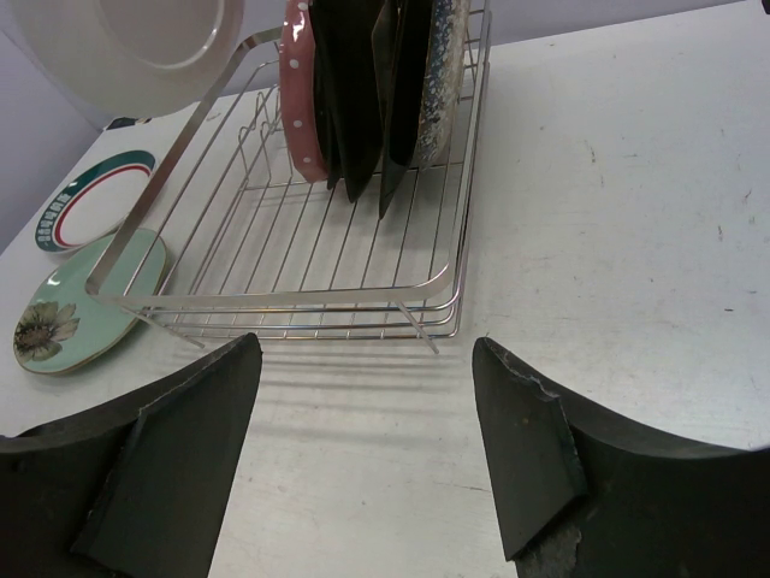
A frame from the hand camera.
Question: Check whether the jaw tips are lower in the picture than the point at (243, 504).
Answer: no

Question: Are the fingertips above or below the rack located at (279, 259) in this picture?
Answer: below

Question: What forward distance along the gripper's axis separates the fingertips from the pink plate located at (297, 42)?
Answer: roughly 32cm

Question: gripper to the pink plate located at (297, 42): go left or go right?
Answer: left

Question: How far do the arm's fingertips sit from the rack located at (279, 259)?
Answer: roughly 36cm

